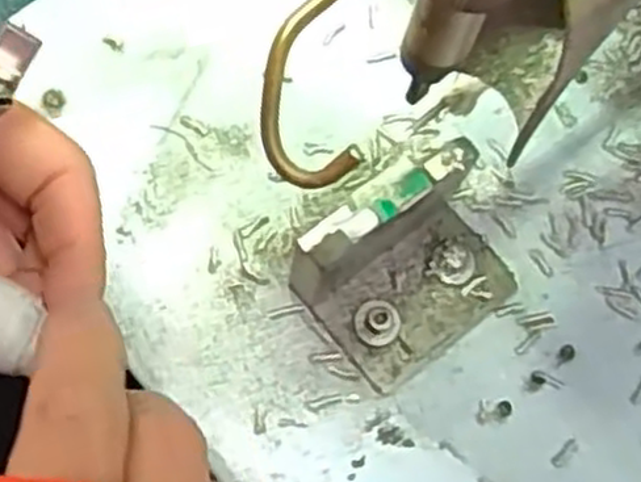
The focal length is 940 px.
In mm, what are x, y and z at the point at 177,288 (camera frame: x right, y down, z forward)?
(-39, 13, 254)

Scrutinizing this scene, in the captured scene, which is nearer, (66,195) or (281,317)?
(66,195)

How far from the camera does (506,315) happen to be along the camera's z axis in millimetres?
260

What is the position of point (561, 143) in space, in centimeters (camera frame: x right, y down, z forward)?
(7.0, -2.8, 27.8)

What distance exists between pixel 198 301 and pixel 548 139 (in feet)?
0.369

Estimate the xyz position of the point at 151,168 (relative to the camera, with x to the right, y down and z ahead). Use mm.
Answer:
(-48, -20, 264)

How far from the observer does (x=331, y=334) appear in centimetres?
25.3

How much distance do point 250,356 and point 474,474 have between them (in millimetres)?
67

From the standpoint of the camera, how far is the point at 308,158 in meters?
0.270

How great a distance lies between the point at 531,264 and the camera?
26.6cm

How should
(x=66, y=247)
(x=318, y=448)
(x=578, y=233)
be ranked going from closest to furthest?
(x=66, y=247)
(x=318, y=448)
(x=578, y=233)

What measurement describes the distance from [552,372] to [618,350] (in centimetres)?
2.0

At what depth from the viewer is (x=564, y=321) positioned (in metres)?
0.261

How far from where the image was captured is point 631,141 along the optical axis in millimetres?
279

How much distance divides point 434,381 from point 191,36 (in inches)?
4.82

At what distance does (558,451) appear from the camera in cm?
25.0

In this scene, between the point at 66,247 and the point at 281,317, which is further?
the point at 281,317

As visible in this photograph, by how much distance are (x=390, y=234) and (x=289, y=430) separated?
0.060m

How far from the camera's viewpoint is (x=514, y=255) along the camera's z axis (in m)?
0.266

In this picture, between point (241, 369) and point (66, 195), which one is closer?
point (66, 195)

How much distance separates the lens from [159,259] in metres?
0.256

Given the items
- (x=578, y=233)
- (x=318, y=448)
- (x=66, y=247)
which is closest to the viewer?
(x=66, y=247)
